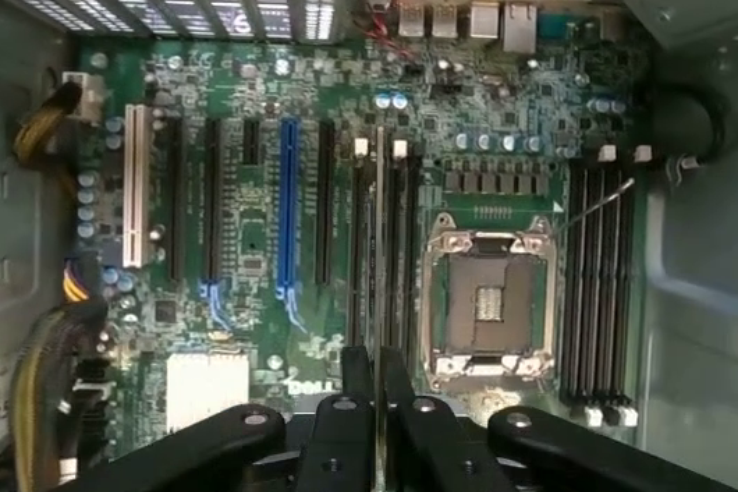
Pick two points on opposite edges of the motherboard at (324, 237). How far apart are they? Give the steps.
True size ≈ 27.8 cm
Endpoints: (79, 248), (571, 226)
Size in pixels = √((571 − 79)² + (248 − 226)²) = 492 px
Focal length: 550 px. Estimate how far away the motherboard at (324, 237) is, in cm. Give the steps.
Depth = focal length × true size / size in pixels = 550 × 27.8 / 492 = 31.1 cm
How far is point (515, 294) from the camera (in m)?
0.313
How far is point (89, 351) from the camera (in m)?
0.300
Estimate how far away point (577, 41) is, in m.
0.309
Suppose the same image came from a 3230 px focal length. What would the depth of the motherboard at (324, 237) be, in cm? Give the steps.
Depth = focal length × true size / size in pixels = 3230 × 27.8 / 492 = 182.5 cm
